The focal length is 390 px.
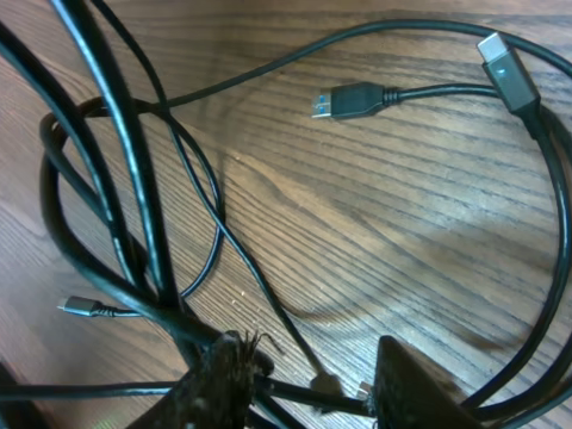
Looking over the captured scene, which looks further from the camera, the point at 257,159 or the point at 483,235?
the point at 257,159

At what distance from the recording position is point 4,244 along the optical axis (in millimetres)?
453

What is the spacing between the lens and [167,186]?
0.289m

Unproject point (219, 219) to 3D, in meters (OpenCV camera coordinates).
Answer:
(-0.043, 0.004, 0.260)

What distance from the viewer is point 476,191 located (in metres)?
0.170

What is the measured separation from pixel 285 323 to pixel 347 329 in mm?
42

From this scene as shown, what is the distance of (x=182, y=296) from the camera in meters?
0.287

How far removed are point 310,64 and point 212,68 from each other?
0.074 meters

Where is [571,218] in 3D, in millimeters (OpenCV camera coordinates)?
(116, 2, 147)

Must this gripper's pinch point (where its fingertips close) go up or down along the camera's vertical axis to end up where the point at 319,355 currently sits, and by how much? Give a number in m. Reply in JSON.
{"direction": "down", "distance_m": 0.048}

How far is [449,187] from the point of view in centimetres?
17.6

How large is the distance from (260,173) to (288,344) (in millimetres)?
107

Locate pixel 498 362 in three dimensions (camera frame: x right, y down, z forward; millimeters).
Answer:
(98, 69, 170)

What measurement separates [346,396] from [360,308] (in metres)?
0.054

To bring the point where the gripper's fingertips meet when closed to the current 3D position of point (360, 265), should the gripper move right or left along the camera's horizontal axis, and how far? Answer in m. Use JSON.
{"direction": "right", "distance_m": 0.033}

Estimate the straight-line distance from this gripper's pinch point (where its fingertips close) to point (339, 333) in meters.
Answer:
0.129

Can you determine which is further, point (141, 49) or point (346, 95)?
point (141, 49)

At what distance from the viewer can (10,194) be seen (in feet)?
1.428

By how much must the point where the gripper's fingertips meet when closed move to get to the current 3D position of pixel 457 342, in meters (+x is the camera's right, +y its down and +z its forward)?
(0.075, 0.027, 0.085)

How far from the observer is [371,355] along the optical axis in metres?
0.207

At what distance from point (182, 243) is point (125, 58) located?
149 mm

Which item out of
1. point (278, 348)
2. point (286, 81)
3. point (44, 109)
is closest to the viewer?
point (286, 81)

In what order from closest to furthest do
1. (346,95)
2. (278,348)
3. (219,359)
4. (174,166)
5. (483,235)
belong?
(219,359), (483,235), (346,95), (278,348), (174,166)

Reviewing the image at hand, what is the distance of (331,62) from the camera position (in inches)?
8.07

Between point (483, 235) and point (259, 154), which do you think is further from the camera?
point (259, 154)

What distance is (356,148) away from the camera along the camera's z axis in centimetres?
20.1

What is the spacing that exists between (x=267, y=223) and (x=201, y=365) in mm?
165
